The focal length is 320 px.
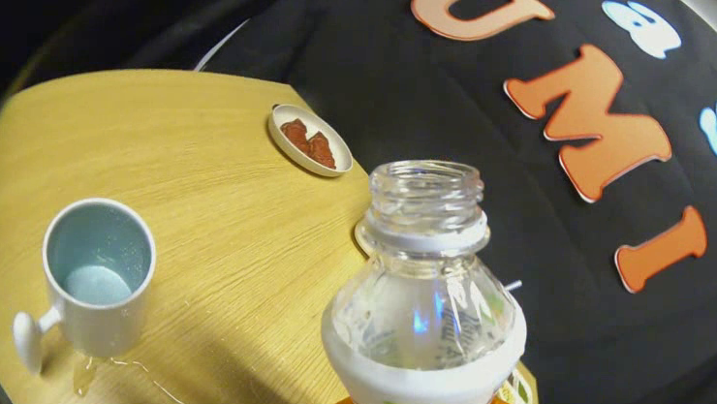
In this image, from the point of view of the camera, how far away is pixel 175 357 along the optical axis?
0.683 feet

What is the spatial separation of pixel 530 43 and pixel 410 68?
11.74 inches

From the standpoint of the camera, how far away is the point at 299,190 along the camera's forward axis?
0.556 meters

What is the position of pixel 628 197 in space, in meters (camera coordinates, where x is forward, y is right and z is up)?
(0.523, 0.584, 0.051)

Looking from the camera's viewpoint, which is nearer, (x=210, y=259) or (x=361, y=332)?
(x=361, y=332)

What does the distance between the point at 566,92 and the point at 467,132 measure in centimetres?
25.8

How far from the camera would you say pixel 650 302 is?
499 millimetres

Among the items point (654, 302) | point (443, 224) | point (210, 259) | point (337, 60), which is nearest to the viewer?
point (443, 224)

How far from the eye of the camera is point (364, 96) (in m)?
0.783

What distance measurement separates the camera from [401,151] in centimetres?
75.3

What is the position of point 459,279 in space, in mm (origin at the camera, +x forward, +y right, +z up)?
(76, 26, -22)

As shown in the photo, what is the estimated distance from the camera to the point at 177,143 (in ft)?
1.362

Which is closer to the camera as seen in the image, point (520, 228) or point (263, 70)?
point (520, 228)

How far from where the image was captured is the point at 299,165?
603 mm

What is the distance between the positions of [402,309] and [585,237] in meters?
0.703

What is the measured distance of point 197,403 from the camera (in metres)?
0.185

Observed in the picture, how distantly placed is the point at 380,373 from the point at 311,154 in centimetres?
59.8

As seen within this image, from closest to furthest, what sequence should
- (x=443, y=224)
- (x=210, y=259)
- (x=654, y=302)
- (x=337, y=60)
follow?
1. (x=443, y=224)
2. (x=210, y=259)
3. (x=654, y=302)
4. (x=337, y=60)

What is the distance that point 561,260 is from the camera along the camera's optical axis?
60.5 centimetres

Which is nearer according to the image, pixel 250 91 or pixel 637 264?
pixel 637 264

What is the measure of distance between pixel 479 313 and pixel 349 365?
0.127ft

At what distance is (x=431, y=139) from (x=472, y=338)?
69.3 centimetres

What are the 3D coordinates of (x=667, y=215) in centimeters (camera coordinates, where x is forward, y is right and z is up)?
(47.7, 69.4, 1.7)
